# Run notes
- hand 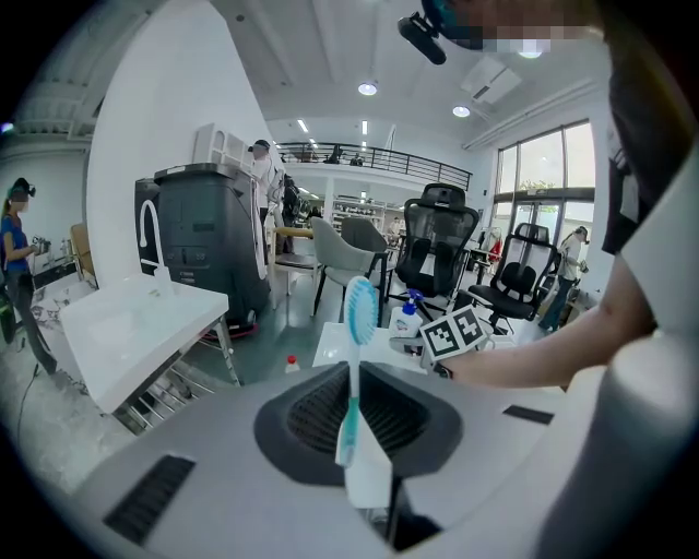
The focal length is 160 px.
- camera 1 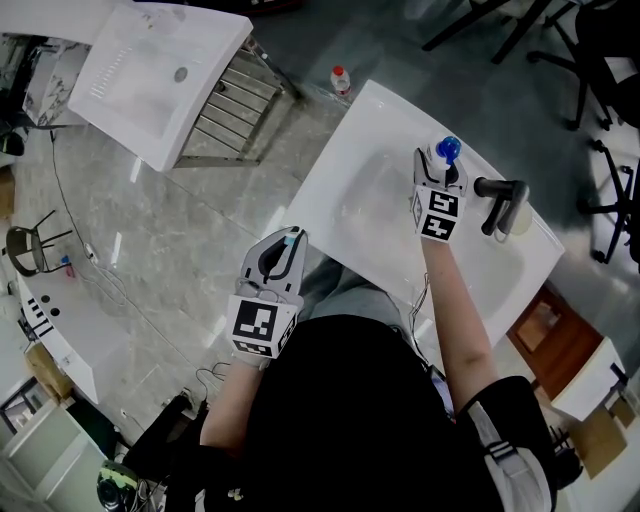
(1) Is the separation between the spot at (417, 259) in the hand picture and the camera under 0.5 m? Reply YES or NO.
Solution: NO
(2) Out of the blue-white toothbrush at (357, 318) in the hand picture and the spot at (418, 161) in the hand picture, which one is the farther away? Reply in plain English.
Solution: Of the pair the blue-white toothbrush at (357, 318) in the hand picture and the spot at (418, 161) in the hand picture, the one farther out is the spot at (418, 161) in the hand picture.
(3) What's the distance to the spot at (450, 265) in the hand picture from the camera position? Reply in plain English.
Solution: The distance between the lens and the spot at (450, 265) in the hand picture is 1.14 m.
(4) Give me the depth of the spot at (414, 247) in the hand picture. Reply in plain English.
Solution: The spot at (414, 247) in the hand picture appears at a camera distance of 1.23 m.
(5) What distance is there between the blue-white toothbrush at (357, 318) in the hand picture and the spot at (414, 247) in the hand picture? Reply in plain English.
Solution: Measured in 3D, the distance from the blue-white toothbrush at (357, 318) in the hand picture to the spot at (414, 247) in the hand picture is 1.29 m.
